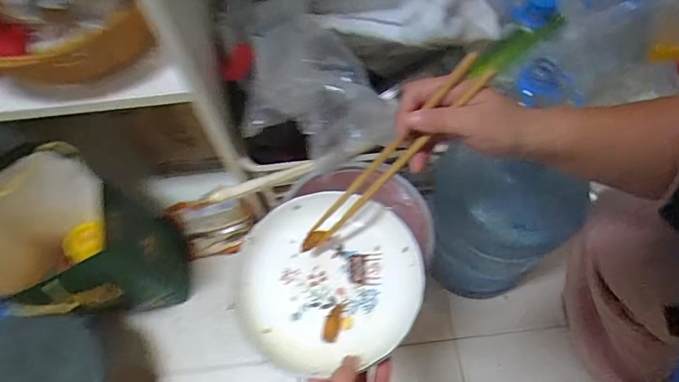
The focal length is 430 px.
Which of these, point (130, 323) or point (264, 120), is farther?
point (130, 323)

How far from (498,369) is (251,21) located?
30.32 inches

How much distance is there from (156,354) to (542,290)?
2.478 feet

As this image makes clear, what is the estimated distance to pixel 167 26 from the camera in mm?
516

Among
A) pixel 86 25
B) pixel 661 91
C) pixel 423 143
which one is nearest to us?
pixel 423 143

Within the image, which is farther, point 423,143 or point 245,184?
point 245,184

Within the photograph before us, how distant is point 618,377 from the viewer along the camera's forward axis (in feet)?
2.299

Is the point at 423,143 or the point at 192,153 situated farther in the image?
the point at 192,153

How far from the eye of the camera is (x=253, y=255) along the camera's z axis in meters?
0.459

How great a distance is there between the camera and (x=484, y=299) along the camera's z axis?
855mm

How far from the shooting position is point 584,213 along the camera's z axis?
58.2cm

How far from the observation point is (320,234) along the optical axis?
44.5cm

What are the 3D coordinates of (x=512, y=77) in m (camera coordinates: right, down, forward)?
(0.284, -0.187, 0.713)

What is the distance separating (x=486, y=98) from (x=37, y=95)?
0.577 metres

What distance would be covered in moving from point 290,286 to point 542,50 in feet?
1.853

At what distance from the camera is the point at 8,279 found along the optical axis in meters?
0.752

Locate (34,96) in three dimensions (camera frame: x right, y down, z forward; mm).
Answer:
(-409, -127, 582)

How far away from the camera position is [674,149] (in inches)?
14.07

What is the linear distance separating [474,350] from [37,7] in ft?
2.850

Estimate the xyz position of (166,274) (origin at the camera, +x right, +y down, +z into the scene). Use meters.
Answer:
(-0.301, 0.145, 0.754)

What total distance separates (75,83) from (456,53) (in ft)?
1.892

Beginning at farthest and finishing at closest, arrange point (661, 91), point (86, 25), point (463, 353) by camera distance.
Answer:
point (463, 353)
point (661, 91)
point (86, 25)

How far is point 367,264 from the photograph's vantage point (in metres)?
0.455
